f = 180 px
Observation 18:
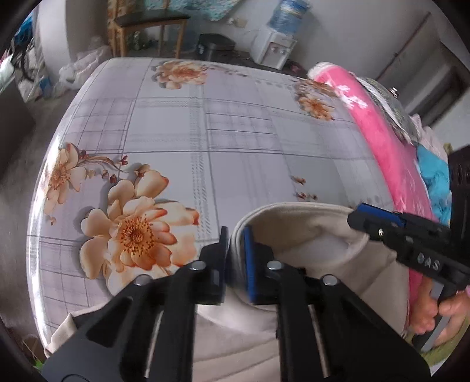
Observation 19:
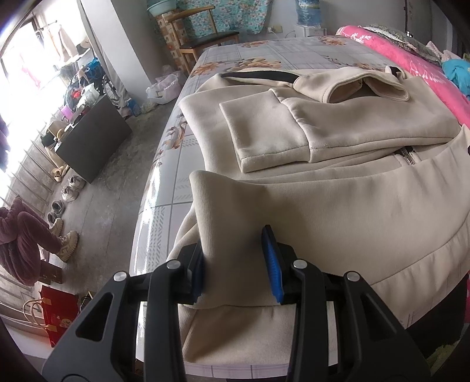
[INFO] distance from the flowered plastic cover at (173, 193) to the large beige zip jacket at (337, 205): 15.0 cm
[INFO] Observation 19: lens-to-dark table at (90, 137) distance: 93.2 cm
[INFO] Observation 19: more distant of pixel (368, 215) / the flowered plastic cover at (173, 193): the flowered plastic cover at (173, 193)
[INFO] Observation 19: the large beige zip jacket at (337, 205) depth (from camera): 12.1 cm
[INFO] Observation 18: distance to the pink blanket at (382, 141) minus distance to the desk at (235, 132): 11.1 cm
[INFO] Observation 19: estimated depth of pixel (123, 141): 118.9 cm
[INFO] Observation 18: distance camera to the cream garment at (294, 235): 15.7 cm
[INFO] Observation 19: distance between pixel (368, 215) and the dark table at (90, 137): 144.5 cm
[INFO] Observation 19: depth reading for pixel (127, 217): 79.7 cm
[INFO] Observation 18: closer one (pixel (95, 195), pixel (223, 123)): pixel (95, 195)
